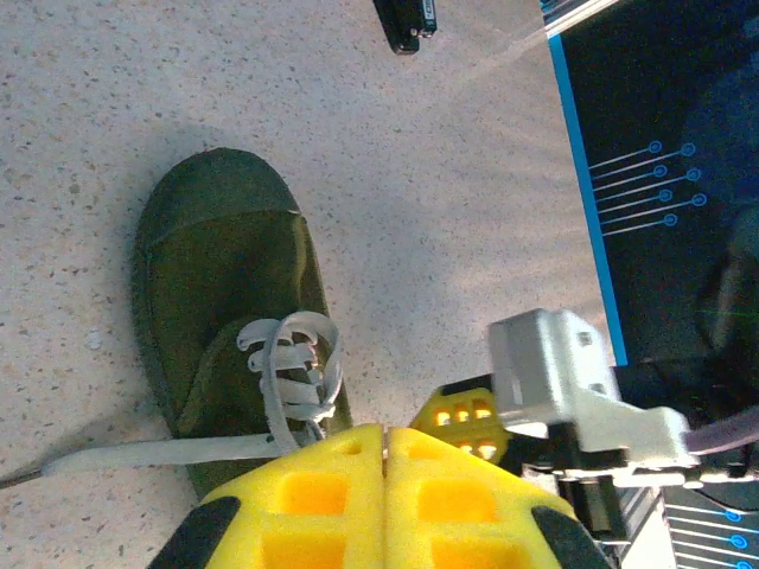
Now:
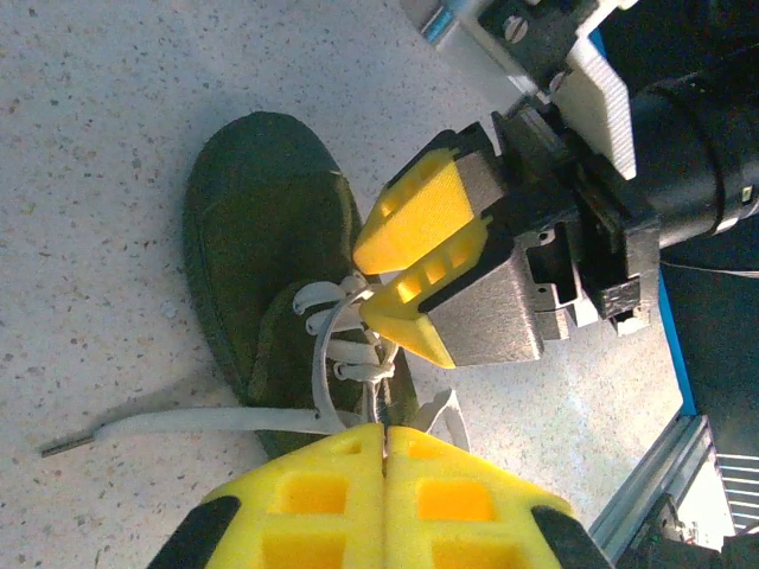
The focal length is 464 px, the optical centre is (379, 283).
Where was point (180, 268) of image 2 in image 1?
[113, 297]
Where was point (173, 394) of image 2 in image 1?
[88, 429]
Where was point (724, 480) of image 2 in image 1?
[671, 531]
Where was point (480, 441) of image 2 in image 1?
hidden
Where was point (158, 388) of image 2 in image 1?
[72, 422]
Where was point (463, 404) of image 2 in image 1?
hidden
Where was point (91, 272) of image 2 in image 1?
[10, 298]
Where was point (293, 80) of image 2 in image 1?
[252, 114]
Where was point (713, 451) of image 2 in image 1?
[662, 500]
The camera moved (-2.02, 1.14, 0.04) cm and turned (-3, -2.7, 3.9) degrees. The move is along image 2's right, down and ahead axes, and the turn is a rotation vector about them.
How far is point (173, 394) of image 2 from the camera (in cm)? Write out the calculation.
Same point in image 1: (88, 429)
Lens distortion: small
Without the rotation = (88, 429) rotated by (3, 2.7, -3.9) degrees = (131, 417)
Disparity in x = 131 - 173 = -42 px
Pixels from centre = 131 - 379 = -248 px
Depth = (focal length * move right - pixels from centre * move ahead) / disparity = (464 * (-2.02) - (-248) * 0.04) / (-42) = (-937.28 - (-9.92)) / (-42) = -927.36 / (-42) = 22.1 cm
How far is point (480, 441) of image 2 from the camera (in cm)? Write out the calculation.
Same point in image 1: hidden, so can't triangulate
Depth by eye: about 34.9 cm
